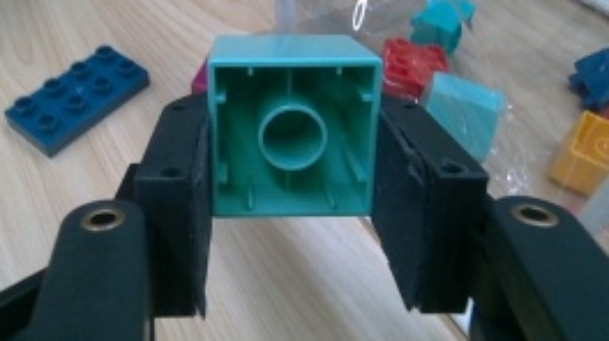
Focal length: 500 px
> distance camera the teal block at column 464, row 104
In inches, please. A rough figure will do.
The depth is 9 inches.
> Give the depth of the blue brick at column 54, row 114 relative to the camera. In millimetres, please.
Approximately 231 millimetres.
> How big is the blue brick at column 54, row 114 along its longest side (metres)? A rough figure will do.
0.06 metres.
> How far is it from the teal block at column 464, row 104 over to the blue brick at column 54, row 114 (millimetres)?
I get 184 millimetres.
